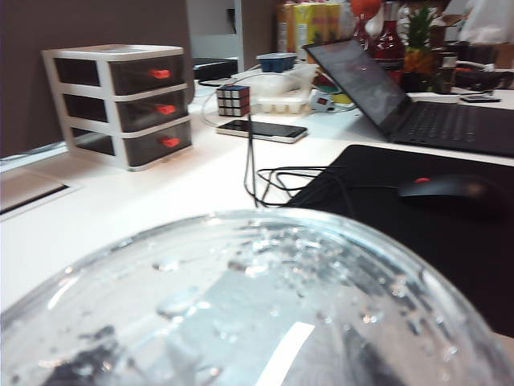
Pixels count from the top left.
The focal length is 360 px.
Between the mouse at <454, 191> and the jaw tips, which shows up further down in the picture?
the jaw tips
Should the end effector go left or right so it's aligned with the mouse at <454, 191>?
right
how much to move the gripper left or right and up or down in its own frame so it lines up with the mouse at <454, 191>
right 0.206 metres / down 0.104 metres
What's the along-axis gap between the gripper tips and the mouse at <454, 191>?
approx. 0.272 metres
